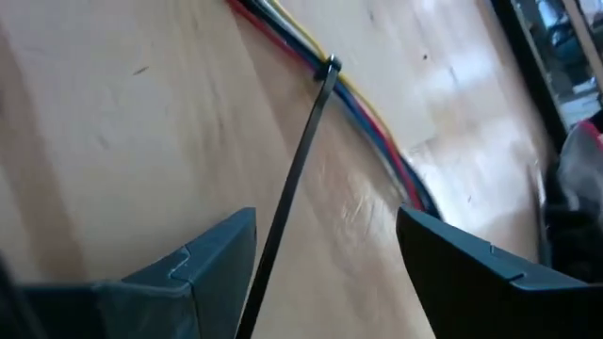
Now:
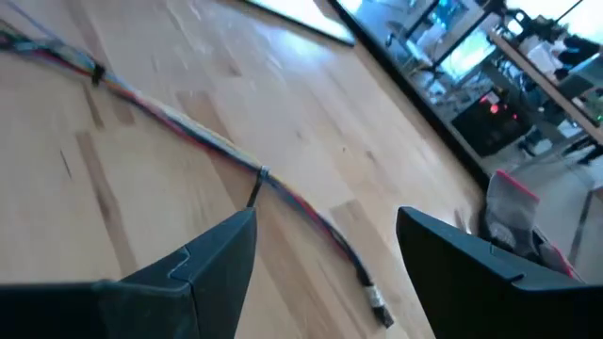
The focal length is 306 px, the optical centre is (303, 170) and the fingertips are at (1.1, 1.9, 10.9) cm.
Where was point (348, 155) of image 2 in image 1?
[429, 65]
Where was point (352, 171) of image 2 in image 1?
[434, 93]
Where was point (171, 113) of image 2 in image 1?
out of view
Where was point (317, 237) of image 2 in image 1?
[391, 186]
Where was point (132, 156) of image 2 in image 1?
out of view
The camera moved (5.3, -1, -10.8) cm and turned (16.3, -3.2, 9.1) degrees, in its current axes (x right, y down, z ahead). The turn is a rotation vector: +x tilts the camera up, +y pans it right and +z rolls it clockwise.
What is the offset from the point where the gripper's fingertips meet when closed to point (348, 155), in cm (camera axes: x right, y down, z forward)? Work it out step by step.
Same point in image 1: (429, 65)
Lens distortion: small
Corrected for the turn = (429, 65) rotated by (-16.3, 3.2, -9.1) degrees = (430, 135)
Shift in x = 430 - 348 = 82 px
Pixels from centre = 430 - 303 = 127 px
Depth = (focal length × move right - pixels from centre × move ahead) / shift = (306 × 5.3 - 127 × (-10.8)) / 82 = (1621.8 - (-1371.6)) / 82 = 2993.4 / 82 = 36.5 cm
Right of the camera = (x - centre x) × depth / focal length = (348 - 303) × 36.5 / 306 = 5.4 cm
Down from the camera = (y - centre y) × depth / focal length = (155 - 170) × 36.5 / 306 = -1.8 cm
From the fingertips = (right, down, depth) - fingertips = (5.4, -1.8, 36.5) - (1.1, 1.9, 10.9) = (4.3, -3.7, 25.6) cm
If I closed now, would that point be between the fingertips? no
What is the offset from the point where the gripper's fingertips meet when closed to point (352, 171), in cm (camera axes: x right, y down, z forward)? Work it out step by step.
Same point in image 1: (434, 93)
Lens distortion: small
Corrected for the turn = (434, 93) rotated by (-16.3, 3.2, -9.1) degrees = (442, 160)
Shift in x = 442 - 352 = 90 px
Pixels from centre = 442 - 303 = 139 px
Depth = (focal length × move right - pixels from centre × move ahead) / shift = (306 × 5.3 - 139 × (-10.8)) / 90 = (1621.8 - (-1501.2)) / 90 = 3123 / 90 = 34.7 cm
Right of the camera = (x - centre x) × depth / focal length = (352 - 303) × 34.7 / 306 = 5.6 cm
Down from the camera = (y - centre y) × depth / focal length = (171 - 170) × 34.7 / 306 = 0.1 cm
From the fingertips = (right, down, depth) - fingertips = (5.6, 0.1, 34.7) - (1.1, 1.9, 10.9) = (4.5, -1.8, 23.8) cm
If I closed now, would that point be between the fingertips? no
